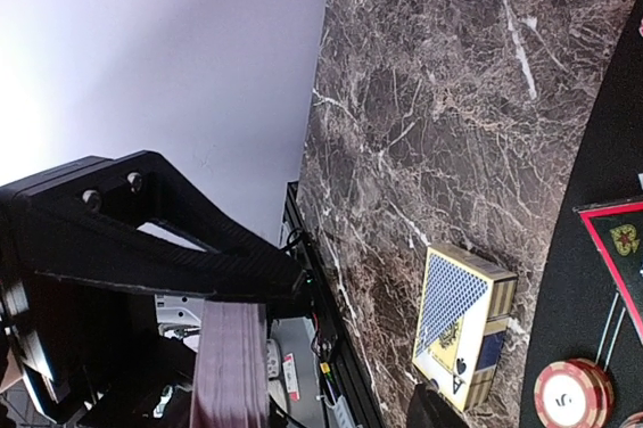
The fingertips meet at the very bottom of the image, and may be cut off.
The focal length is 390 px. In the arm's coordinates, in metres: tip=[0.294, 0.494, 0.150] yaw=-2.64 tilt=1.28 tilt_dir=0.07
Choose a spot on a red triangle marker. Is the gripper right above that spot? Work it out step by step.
Red triangle marker: pixel (640, 262)
Where the gripper would land: (601, 324)
Gap right in the picture ≈ 0.021 m
Gap up in the picture ≈ 0.032 m
Picture right, in the arm's axes = (cos(yaw), sin(yaw)) = (cos(-2.64), sin(-2.64)) = (-0.877, -0.481)
Picture up, in the arm's axes = (-sin(yaw), cos(yaw)) = (0.481, -0.877)
Move = gap right × picture right + gap up × picture up = 0.021 × (-0.877, -0.481) + 0.032 × (0.481, -0.877) = (-0.003, -0.038) m
New position = tip + move = (0.294, 0.494) + (-0.003, -0.038) = (0.291, 0.456) m
Distance to move = √((-0.003)² + (-0.038)²) = 0.038 m
Lined up (within 0.02 m)? 0.038 ≥ 0.02, so no
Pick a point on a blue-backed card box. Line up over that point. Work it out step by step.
Blue-backed card box: pixel (462, 326)
Where the gripper would land: (601, 324)
Gap right in the picture ≈ -0.084 m
Gap up in the picture ≈ -0.019 m
Picture right, in the arm's axes = (cos(yaw), sin(yaw)) = (cos(-2.64), sin(-2.64)) = (-0.877, -0.481)
Picture up, in the arm's axes = (-sin(yaw), cos(yaw)) = (0.481, -0.877)
Move = gap right × picture right + gap up × picture up = -0.084 × (-0.877, -0.481) + (-0.019) × (0.481, -0.877) = (0.065, 0.057) m
New position = tip + move = (0.294, 0.494) + (0.065, 0.057) = (0.359, 0.551) m
Distance to move = √(0.065² + 0.057²) = 0.086 m
Lined up already (within 0.02 m)? 0.086 ≥ 0.02, so no
